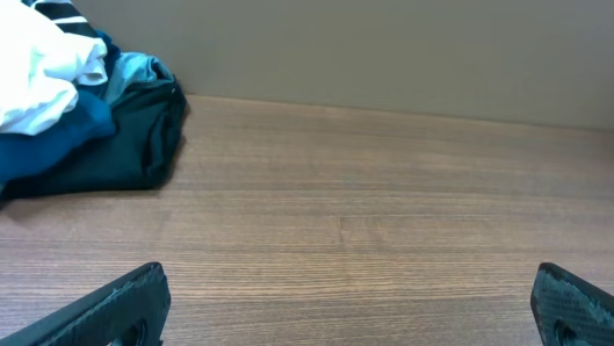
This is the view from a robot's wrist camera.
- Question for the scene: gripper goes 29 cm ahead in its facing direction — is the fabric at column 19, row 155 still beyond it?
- No.
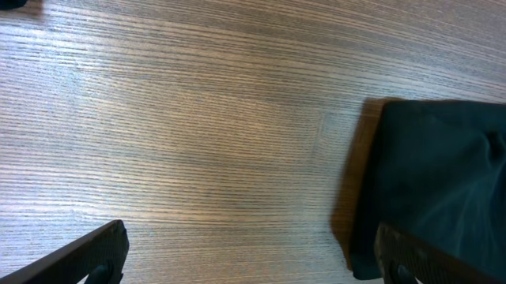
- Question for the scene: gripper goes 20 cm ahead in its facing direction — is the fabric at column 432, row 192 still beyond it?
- No.
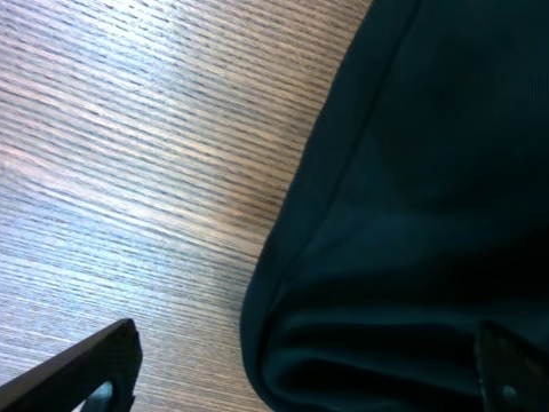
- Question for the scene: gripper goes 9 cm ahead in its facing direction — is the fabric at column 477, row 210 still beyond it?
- No.
